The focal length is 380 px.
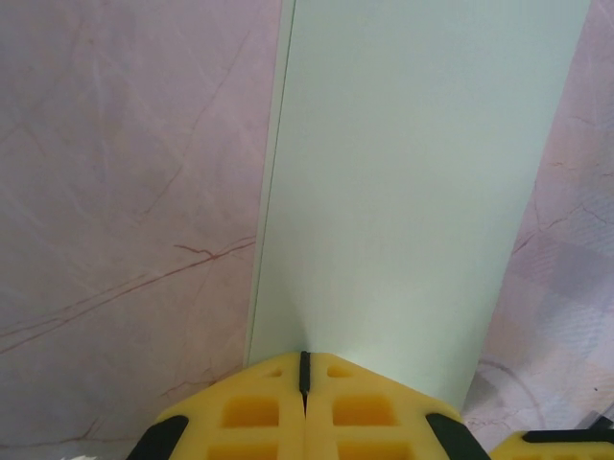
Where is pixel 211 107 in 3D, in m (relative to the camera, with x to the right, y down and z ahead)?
(-0.015, -0.020, 0.061)

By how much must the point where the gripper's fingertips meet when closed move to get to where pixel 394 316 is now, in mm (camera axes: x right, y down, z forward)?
(27, -10, 18)

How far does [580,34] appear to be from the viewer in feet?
0.384

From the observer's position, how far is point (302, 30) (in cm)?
6.5

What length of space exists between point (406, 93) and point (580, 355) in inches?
10.47

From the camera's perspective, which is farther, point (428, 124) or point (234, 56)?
point (428, 124)

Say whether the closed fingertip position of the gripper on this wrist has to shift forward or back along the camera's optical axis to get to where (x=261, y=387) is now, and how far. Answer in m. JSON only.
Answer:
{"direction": "back", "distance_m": 0.021}

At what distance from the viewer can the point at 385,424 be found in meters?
0.069

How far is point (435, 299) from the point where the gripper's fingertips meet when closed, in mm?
52

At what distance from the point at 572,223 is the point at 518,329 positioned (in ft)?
0.174

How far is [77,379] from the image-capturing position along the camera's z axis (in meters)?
0.063

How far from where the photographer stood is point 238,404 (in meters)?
0.070

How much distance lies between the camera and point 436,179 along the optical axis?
10.0 centimetres

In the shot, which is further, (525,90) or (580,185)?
(580,185)

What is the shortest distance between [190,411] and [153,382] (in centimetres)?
1.3

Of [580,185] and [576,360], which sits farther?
[576,360]

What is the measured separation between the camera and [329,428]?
0.059m

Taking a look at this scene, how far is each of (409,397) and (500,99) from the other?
8.5 cm

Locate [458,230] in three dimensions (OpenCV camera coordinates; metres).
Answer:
(0.048, 0.000, 0.115)

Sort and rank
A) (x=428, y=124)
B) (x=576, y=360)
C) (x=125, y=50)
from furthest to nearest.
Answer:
(x=576, y=360) → (x=428, y=124) → (x=125, y=50)

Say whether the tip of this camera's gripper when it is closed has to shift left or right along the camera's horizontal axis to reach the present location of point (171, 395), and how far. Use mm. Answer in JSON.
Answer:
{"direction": "left", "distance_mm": 27}

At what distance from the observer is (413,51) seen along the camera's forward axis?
81 millimetres

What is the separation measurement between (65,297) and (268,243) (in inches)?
1.42

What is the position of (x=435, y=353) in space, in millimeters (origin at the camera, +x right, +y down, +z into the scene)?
(47, 43, 132)

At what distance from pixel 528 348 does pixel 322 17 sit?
192 millimetres

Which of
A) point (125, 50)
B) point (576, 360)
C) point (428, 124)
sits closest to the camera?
point (125, 50)

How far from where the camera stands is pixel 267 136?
6.8cm
